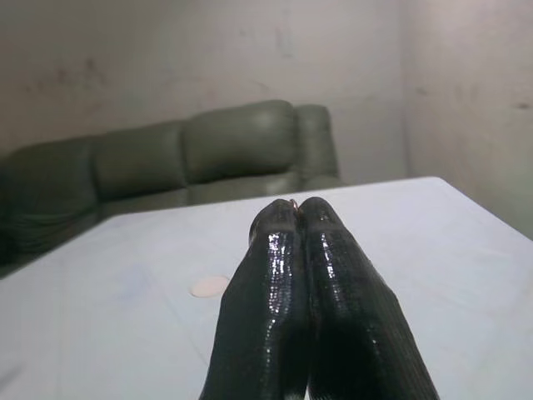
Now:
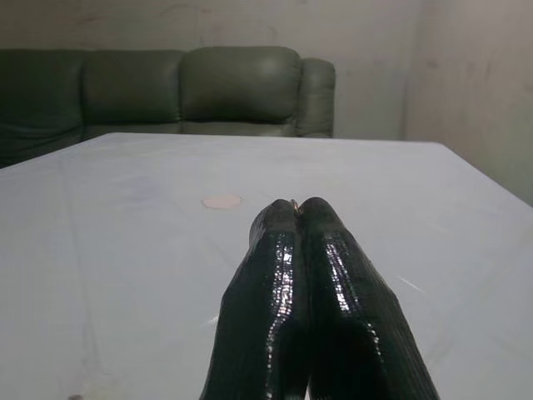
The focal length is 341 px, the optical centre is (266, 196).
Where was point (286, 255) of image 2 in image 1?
moved
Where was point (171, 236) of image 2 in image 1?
[154, 339]
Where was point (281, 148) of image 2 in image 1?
hidden
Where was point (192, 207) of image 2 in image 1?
[180, 298]
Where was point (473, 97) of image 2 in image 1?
[466, 121]
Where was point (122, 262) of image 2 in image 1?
[100, 381]
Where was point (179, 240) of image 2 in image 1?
[161, 343]
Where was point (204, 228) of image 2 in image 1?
[188, 324]
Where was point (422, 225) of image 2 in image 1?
[414, 286]
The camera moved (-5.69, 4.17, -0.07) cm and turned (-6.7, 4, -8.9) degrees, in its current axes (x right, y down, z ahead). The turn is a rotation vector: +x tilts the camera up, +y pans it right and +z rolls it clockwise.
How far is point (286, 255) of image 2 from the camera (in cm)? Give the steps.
In image 1: it moved, so can't triangulate
Estimated depth ≈ 6.8 cm
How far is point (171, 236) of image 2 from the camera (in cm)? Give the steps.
In image 1: (154, 339)
Lens distortion: small
Corrected for the turn = (154, 339) rotated by (6.7, -4, 8.9) degrees = (114, 277)
Disparity in x = 114 - 171 = -57 px
Pixels from centre = 114 - 266 = -152 px
Depth = (focal length · move right - pixels from centre · move ahead) / disparity = (341 · (-5.69) - (-152) · (-0.07)) / (-57) = (-1940.29 - 10.64) / (-57) = -1950.93 / (-57) = 34.2 cm
